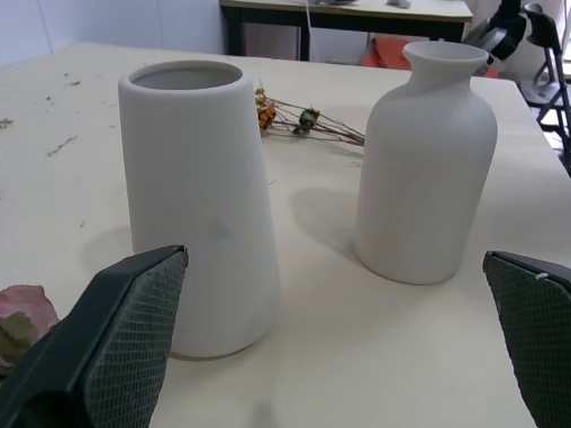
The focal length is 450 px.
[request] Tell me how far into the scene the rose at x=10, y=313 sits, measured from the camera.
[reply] Its depth is about 17.1 centimetres.
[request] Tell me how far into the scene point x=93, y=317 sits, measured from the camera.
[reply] Its depth is about 6.7 centimetres.
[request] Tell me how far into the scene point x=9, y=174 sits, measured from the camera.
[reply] Its depth is about 43.1 centimetres.
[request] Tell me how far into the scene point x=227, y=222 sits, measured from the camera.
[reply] Its depth is about 20.9 centimetres.
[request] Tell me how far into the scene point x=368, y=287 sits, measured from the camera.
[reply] Its depth is about 29.2 centimetres.
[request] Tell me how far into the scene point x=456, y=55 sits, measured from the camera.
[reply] Its depth is about 25.2 centimetres.
